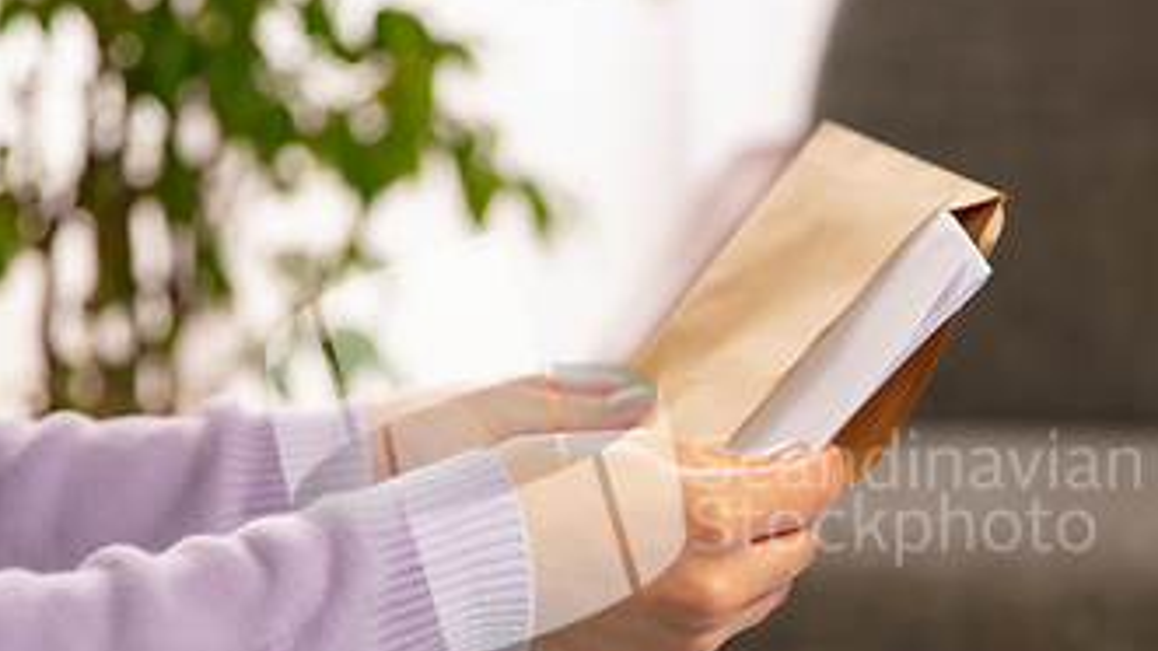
Input: is the brown kraft paper envelope @ (809, 288) over 0.06 metres wide
(yes/no)
Output: Yes
Input: What distance is the white card in envelope @ (872, 337) from the camera at? Report lengths in meters. Roughly is fine. Answer in a sentence.
Output: As far as I can tell, the white card in envelope @ (872, 337) is 0.88 metres from the camera.
Input: How far back from the lens is the ribbed cuff @ (453, 572)? Report lengths in meters. Roughly is fine. Answer in a sentence.
Output: In camera coordinates, the ribbed cuff @ (453, 572) has a depth of 0.81 metres.
